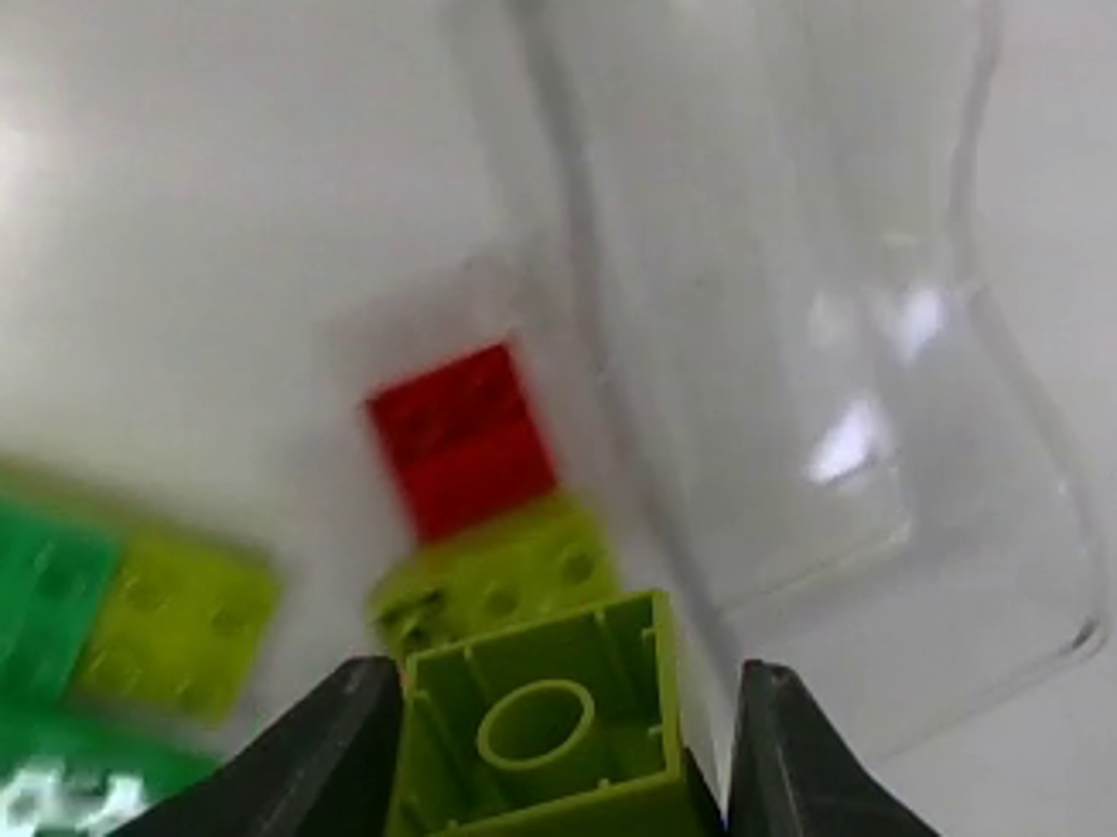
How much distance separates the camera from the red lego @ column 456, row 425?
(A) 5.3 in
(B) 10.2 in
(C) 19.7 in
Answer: (B)
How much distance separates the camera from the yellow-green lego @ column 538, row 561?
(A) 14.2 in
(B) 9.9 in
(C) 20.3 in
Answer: (B)
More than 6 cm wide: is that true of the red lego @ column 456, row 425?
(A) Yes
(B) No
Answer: (B)
